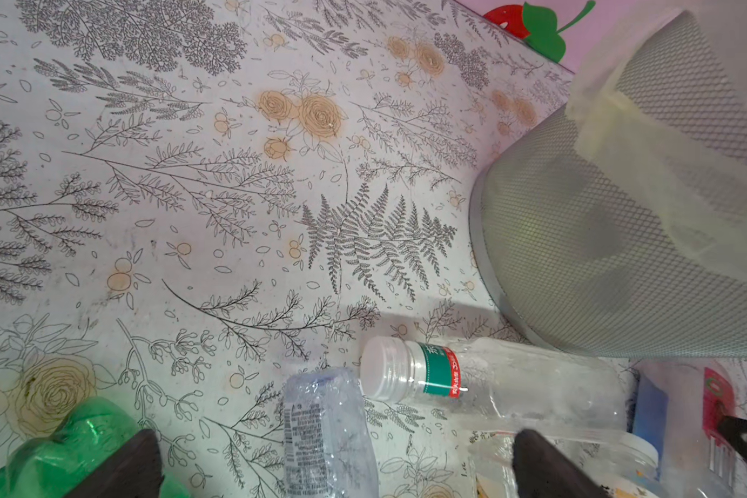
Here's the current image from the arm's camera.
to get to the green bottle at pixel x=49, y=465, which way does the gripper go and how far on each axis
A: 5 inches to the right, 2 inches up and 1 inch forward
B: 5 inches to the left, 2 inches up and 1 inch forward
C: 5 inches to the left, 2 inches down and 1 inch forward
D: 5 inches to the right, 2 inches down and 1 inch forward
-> C
